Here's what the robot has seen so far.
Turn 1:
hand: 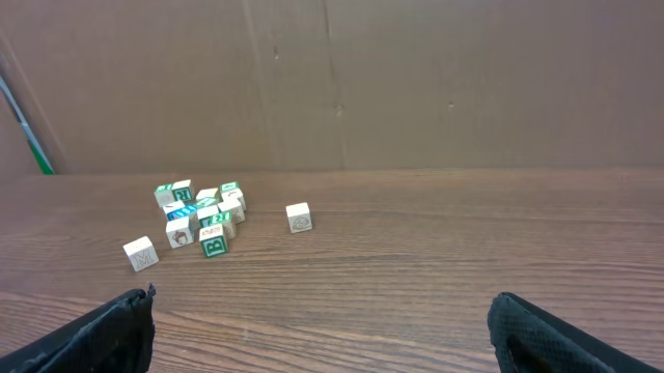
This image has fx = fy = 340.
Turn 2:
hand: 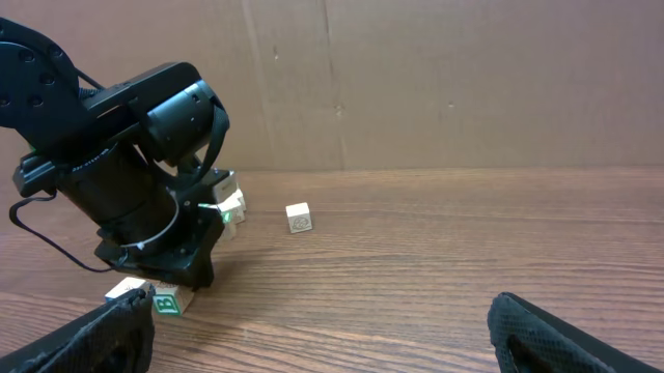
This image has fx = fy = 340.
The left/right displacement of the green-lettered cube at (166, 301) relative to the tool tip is 17.1 cm to the left.
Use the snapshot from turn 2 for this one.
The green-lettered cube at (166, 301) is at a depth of 35.0 cm.
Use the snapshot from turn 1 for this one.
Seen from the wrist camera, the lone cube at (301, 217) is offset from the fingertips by 4.0 cm to the left.
